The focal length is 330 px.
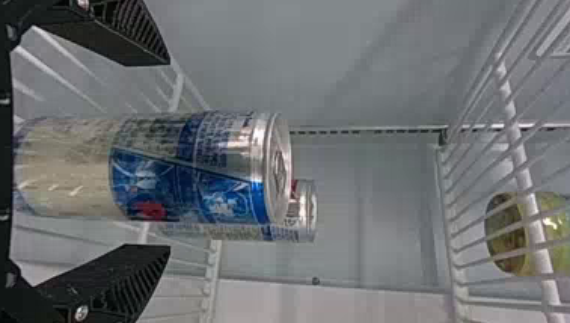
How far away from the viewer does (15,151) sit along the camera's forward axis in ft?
0.489

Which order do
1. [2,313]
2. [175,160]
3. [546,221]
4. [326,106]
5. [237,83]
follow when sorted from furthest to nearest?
[326,106] → [237,83] → [546,221] → [175,160] → [2,313]

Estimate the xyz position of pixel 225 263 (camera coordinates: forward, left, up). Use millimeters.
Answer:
(429, 78, -132)

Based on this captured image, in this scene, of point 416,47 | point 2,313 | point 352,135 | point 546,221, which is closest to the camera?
point 2,313

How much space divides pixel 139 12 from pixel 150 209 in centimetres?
8.9

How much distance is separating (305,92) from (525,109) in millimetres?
198

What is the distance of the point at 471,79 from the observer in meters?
0.307

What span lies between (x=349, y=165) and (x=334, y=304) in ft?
0.572

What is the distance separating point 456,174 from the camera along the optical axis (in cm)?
38.1

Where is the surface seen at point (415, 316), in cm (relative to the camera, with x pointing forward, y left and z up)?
(35.4, -14.1, -16.7)

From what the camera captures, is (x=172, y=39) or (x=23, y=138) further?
(x=172, y=39)

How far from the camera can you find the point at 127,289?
13.8 centimetres

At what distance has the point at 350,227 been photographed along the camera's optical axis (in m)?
0.418

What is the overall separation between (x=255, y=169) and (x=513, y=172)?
191 millimetres

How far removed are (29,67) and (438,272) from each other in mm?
512

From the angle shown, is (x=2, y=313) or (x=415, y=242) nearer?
(x=2, y=313)

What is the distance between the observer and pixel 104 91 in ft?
1.270

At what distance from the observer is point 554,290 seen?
18.9cm

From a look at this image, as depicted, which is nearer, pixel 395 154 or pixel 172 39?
pixel 172 39

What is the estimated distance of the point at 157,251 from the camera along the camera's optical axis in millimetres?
160

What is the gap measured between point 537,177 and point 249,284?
0.366 m

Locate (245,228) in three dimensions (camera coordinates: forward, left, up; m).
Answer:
(0.261, 0.032, -0.053)

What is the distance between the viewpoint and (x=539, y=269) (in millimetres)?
197
